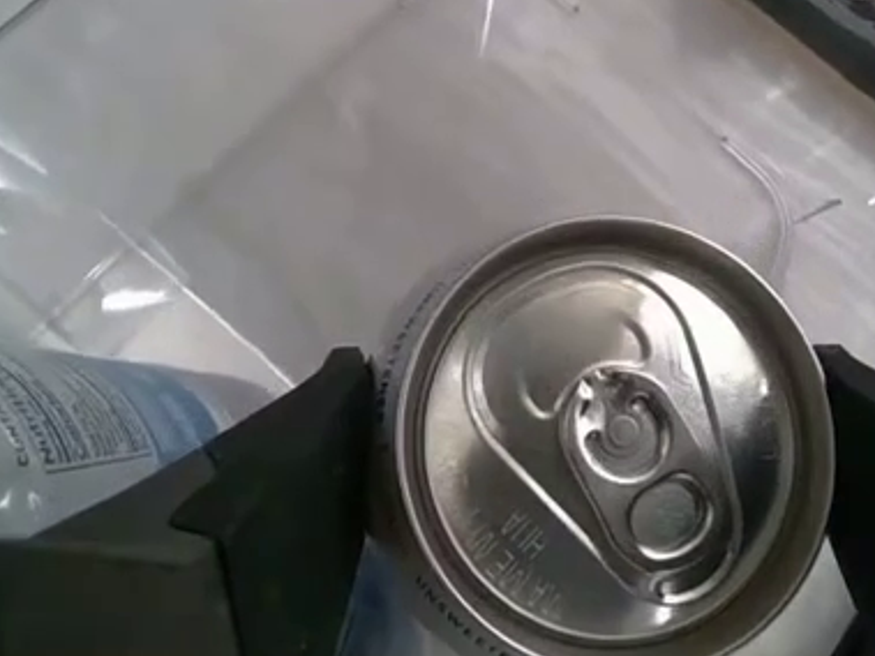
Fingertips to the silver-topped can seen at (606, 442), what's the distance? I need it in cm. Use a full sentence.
The gap from the gripper tips to the silver-topped can seen at (606, 442) is around 2.3 cm.

